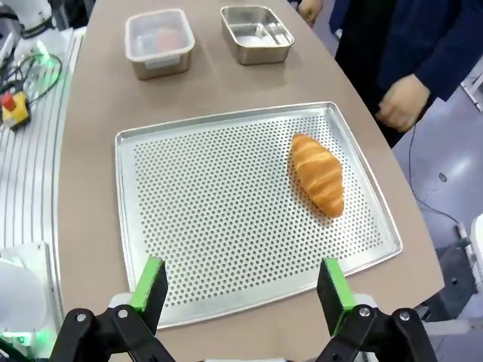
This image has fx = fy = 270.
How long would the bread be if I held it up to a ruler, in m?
0.136
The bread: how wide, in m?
0.068
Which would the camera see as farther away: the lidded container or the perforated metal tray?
lidded container
